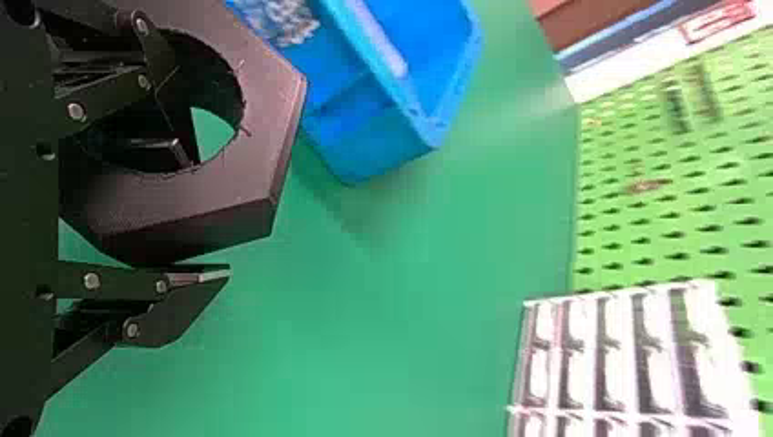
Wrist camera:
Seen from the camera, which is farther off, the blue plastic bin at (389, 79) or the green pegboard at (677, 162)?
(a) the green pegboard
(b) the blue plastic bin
(a)
